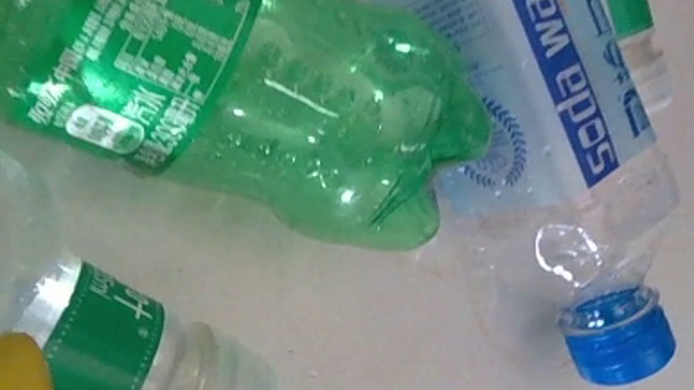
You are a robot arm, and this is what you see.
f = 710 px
Question: After applying np.flipud to the image, which would appear higher, the blue cap near x=621, y=338 or the green bottle near x=101, y=8?
Answer: the blue cap

Question: If the aim is to nudge the blue cap near x=621, y=338 so it ends up nearer the green bottle near x=101, y=8, should the gripper contact the blue cap near x=621, y=338 on its left or right side from the camera's perspective?
Answer: right

Question: Turn this picture upside down. Is the blue cap near x=621, y=338 then on the left or right of the green bottle near x=101, y=8?
Answer: left

Question: Calling sorted(objects, key=lambda o: o.y) on pixel coordinates with y pointing down, which is first, the blue cap near x=621, y=338 or the green bottle near x=101, y=8?
Answer: the green bottle

Question: Suppose scene points in front of the lens get negative z values. Which object's z is the minimum of the two, the green bottle near x=101, y=8 or the blue cap near x=621, y=338?
Answer: the blue cap

Question: Advising a photographer using on-camera flash on two matching objects: which risks being overexposed, the green bottle near x=101, y=8 or the blue cap near x=621, y=338?
Answer: the green bottle

